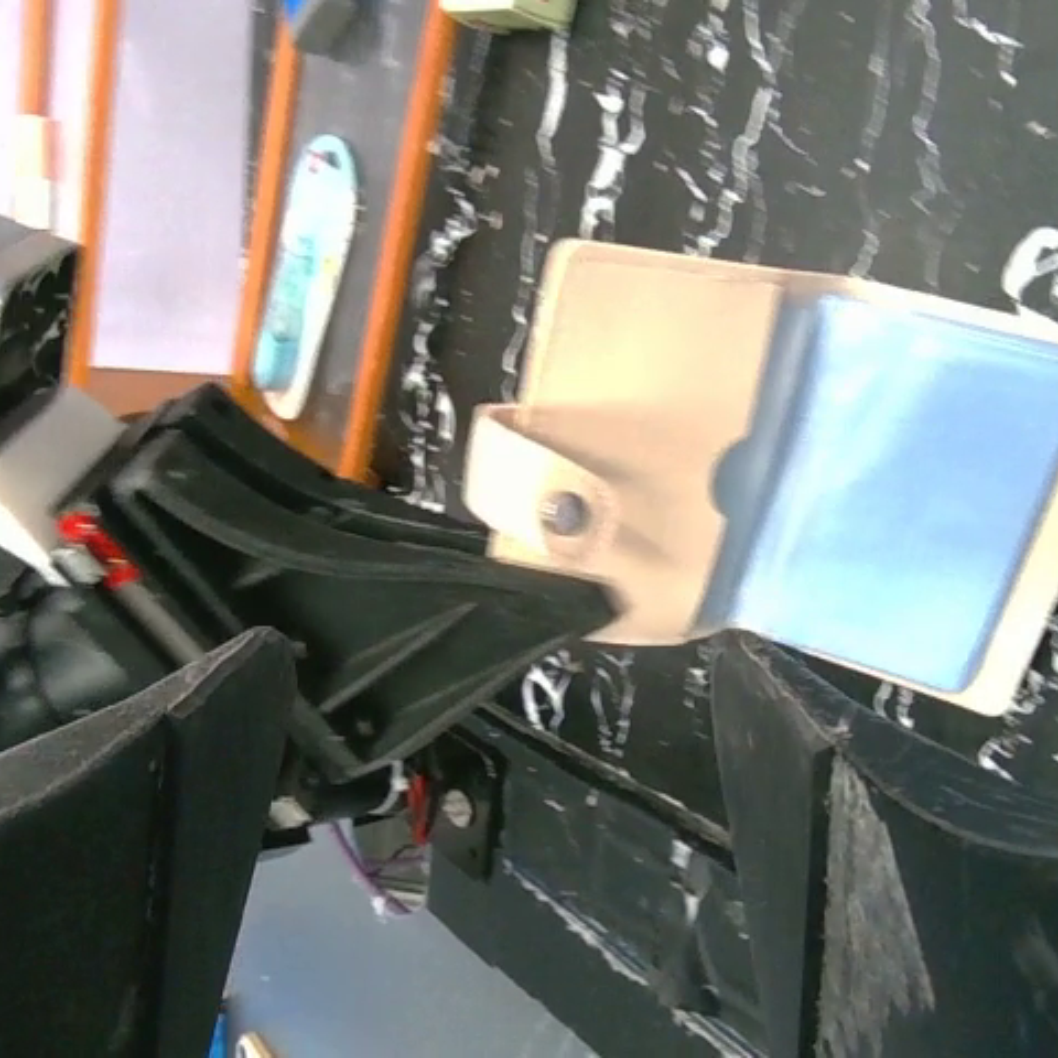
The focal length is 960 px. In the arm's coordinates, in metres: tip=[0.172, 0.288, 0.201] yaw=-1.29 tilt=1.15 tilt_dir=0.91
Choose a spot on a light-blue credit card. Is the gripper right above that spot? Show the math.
Light-blue credit card: pixel (913, 497)
Where the gripper would land: (1003, 589)
Error right in the picture ≈ -0.015 m
Error up in the picture ≈ 0.025 m
Picture right, in the arm's axes = (cos(yaw), sin(yaw)) = (cos(-1.29), sin(-1.29)) = (0.277, -0.961)
Picture up, in the arm's axes = (-sin(yaw), cos(yaw)) = (0.961, 0.277)
Move = error right * picture right + error up * picture up = -0.015 * (0.277, -0.961) + 0.025 * (0.961, 0.277) = (0.020, 0.021) m
Target = tip + move = (0.172, 0.288) + (0.020, 0.021) = (0.192, 0.309) m
Distance to move = sqrt(0.020^2 + 0.021^2) = 0.029 m
Lined up (within 0.02 m)? 0.029 >= 0.02, so no
